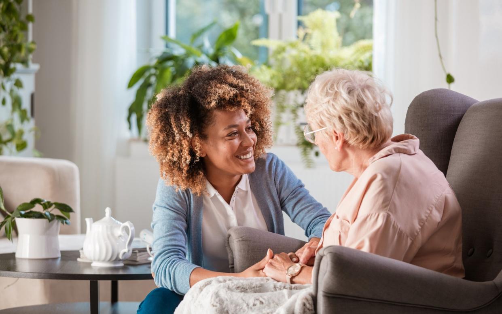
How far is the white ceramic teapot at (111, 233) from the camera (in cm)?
388.4
